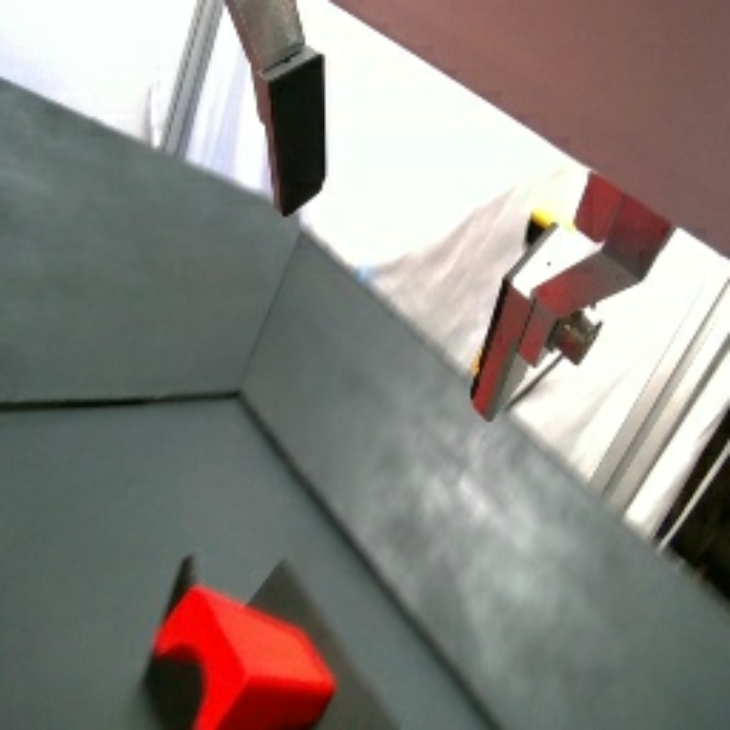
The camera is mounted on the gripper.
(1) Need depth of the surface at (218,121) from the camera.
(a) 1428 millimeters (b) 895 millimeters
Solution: (b) 895 millimeters
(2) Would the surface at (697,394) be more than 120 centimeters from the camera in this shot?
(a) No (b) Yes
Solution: (a) No
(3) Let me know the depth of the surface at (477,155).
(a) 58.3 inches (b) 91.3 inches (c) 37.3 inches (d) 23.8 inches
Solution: (d) 23.8 inches
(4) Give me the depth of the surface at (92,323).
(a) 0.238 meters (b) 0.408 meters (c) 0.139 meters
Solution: (b) 0.408 meters
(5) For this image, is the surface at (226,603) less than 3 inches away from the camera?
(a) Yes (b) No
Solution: (b) No
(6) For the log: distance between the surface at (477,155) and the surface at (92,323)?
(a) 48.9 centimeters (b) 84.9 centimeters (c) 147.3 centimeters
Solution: (a) 48.9 centimeters
